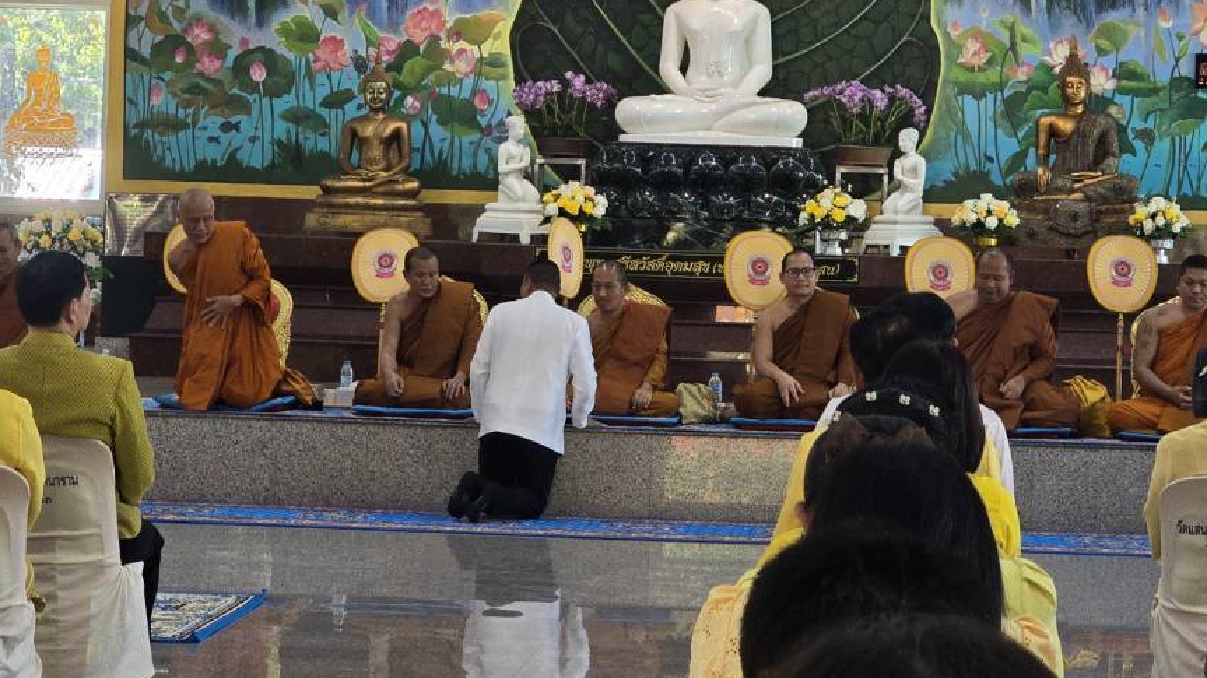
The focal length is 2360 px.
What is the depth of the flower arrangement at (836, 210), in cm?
1107.8
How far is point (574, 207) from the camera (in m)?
11.164
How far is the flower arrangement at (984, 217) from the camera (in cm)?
1128.9
